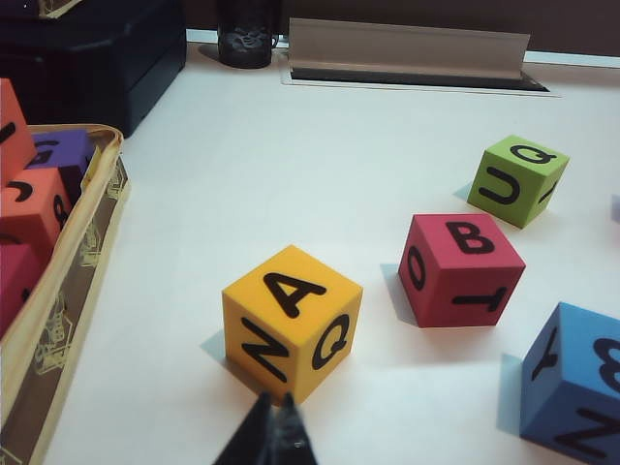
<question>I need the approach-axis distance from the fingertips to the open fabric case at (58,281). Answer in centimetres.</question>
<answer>approx. 11 cm</answer>
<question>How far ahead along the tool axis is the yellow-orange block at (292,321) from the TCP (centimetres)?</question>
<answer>approx. 9 cm</answer>
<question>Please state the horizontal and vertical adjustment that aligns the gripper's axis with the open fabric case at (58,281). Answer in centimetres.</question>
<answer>11 cm to the left and 4 cm down</answer>
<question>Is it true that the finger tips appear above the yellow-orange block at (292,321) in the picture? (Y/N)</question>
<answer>N</answer>
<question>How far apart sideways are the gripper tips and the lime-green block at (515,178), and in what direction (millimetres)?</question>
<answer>162 mm to the right</answer>
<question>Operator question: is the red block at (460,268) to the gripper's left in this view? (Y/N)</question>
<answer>N</answer>
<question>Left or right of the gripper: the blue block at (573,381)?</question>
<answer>right</answer>
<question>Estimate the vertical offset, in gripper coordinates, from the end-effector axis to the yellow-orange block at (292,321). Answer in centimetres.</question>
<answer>5 cm down</answer>
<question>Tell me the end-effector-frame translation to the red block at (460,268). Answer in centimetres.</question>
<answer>9 cm to the right, 5 cm down and 14 cm forward</answer>
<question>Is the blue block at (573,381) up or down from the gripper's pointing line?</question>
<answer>down</answer>
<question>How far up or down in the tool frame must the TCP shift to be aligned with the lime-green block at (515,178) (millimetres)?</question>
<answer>51 mm down</answer>
